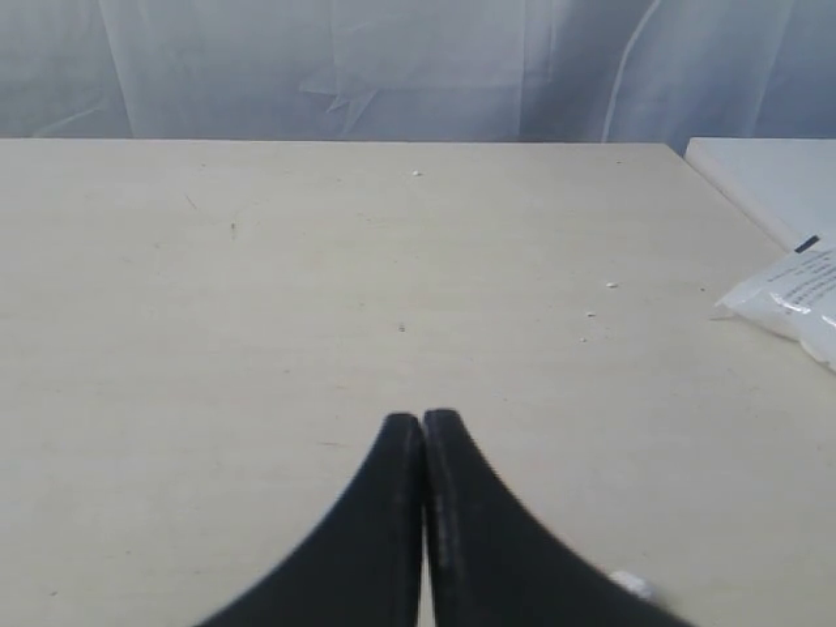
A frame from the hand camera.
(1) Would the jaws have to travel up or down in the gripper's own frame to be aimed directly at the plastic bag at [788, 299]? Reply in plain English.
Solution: In the gripper's frame, the vertical direction toward the plastic bag at [788, 299] is down.
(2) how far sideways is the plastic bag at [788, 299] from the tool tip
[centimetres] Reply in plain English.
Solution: Centering the tool tip on the plastic bag at [788, 299] calls for a sideways translation of 22.1 cm to the right.
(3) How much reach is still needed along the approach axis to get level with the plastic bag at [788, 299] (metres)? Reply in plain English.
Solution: To be level with the plastic bag at [788, 299], the gripper must still advance 0.253 m.
